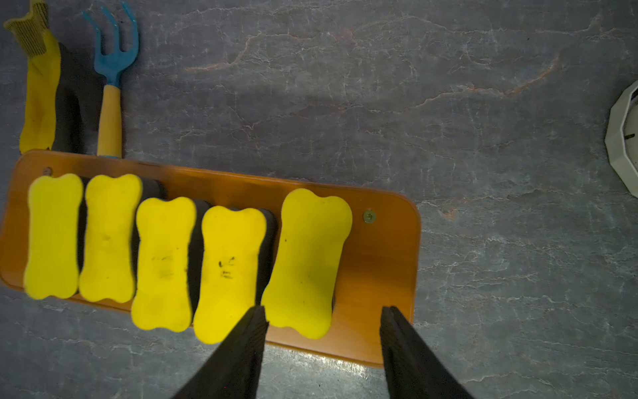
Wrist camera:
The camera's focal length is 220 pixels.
Euclidean distance, fingertips → the yellow eraser at pixel 315,218? Report lengths in metres. Answer: I estimate 0.047 m.
